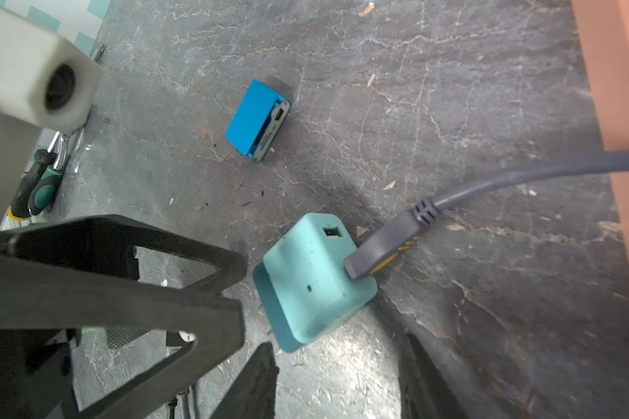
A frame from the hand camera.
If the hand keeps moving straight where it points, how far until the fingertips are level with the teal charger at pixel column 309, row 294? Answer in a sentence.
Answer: Along the tool axis, the teal charger at pixel column 309, row 294 sits beyond the tool tip by 0.022 metres.
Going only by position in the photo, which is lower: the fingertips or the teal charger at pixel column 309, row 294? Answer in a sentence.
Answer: The fingertips are lower in the photo.
